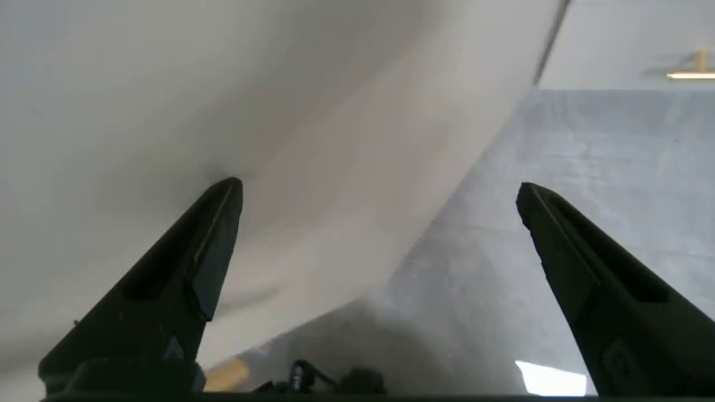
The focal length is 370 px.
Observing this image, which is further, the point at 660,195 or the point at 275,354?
the point at 275,354

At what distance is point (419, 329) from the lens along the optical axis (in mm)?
707

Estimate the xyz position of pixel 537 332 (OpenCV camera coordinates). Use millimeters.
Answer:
(319, 233, 638)

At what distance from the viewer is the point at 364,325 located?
29.31 inches

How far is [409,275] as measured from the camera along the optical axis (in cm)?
72.5

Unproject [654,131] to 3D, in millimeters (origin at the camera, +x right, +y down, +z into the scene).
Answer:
(498, -114, 606)

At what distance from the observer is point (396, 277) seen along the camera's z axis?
749mm

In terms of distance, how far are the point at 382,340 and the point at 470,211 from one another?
30.8 centimetres

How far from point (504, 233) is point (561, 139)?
0.198 metres

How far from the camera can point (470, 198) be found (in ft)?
2.301

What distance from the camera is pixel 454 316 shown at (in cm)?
68.9

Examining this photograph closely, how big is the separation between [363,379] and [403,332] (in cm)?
11.8

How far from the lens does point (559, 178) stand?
0.649 meters

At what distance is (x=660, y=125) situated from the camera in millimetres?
604

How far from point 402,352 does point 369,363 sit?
7.4 centimetres

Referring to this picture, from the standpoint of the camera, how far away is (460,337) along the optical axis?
26.78 inches

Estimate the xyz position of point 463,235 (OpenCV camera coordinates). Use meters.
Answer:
(0.204, 0.068, 0.701)

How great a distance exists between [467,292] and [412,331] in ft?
0.432

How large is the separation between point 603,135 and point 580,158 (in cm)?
5.3
